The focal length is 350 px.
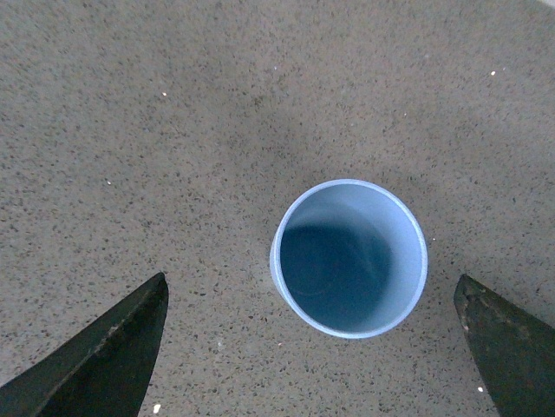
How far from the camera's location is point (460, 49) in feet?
1.111

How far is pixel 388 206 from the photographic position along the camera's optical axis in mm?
177

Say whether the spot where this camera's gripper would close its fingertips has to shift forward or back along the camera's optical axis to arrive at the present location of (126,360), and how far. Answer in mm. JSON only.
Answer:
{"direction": "back", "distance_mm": 26}

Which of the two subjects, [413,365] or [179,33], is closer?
[413,365]

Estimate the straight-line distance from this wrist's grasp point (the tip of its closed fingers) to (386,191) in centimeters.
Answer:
8.9

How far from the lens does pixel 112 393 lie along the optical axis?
72 millimetres

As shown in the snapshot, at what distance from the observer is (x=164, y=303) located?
0.097 meters

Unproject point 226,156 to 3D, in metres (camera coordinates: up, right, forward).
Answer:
(0.045, -0.040, 0.277)

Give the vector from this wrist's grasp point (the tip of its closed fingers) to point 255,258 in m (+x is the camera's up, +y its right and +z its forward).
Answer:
(-0.012, -0.025, 0.158)

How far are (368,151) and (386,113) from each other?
43 millimetres

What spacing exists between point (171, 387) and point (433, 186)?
0.844 ft

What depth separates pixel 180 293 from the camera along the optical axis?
0.246 meters

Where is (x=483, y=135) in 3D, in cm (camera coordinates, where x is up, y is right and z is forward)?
(7.2, 19.0, 31.7)

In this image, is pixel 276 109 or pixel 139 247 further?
pixel 276 109

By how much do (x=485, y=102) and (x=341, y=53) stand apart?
145 millimetres

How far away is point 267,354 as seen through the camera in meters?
0.244

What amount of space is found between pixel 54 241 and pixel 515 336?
0.882 ft

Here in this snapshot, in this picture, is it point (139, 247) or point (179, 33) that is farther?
point (179, 33)

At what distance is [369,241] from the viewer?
0.714 feet

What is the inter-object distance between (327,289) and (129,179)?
6.72 inches

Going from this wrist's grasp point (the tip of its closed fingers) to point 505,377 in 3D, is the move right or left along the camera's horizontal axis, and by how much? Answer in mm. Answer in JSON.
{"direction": "right", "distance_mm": 45}

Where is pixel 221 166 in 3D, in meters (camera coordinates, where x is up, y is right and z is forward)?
(0.037, -0.044, 0.274)

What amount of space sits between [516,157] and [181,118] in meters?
0.301

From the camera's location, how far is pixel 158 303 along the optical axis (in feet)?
0.298

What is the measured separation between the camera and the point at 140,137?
27.2cm
